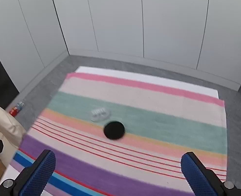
**How long would a straight line from the striped cloth at [129, 174] to the surface at [5, 194] be? A rough figure will do. Reply in plain English.**
About 0.29m, straight-line.

**How long would a straight line from the black round disc at [114, 130] to the grey floor at [35, 106] be? A rough figure will do. Reply in plain English.**
About 1.03m, straight-line.

**How long would a straight line from the surface at [122, 12] to the surface at [145, 85] be? A rough figure will do. Reply in plain English.**
About 0.86m, straight-line.

